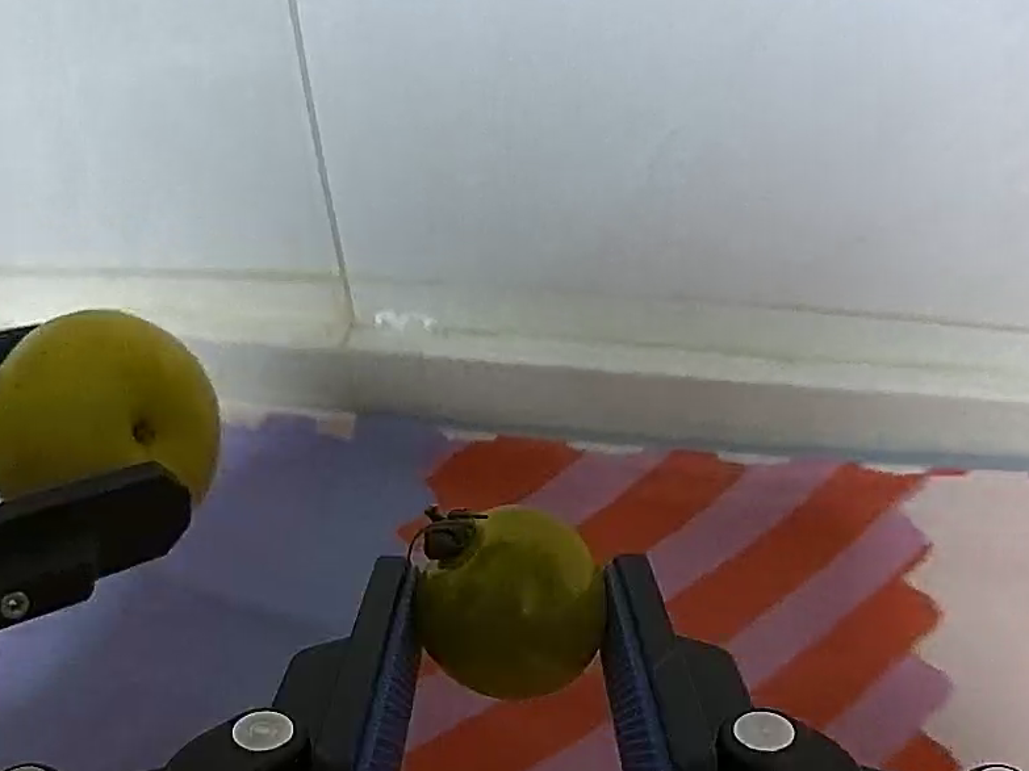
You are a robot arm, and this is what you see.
Q: teleop here, will the small green fruit fit between the pads at 40mm open?
A: yes
Q: How far is the small green fruit at (509, 603) from the apple at (101, 399)?
A: about 81mm
Q: Estimate the distance from the camera to the mat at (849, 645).
A: about 221mm
